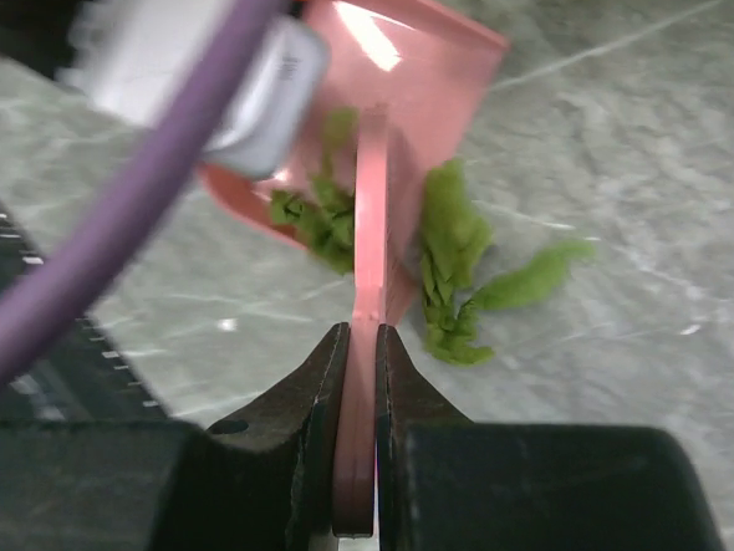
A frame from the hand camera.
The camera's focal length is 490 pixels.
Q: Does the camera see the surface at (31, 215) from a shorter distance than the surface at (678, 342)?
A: nope
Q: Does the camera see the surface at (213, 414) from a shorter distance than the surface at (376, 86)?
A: nope
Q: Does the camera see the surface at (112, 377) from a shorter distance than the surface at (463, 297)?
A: nope
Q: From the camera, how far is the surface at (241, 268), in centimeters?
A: 29.9 centimetres
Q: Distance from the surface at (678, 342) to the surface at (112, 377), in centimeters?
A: 34.3 centimetres
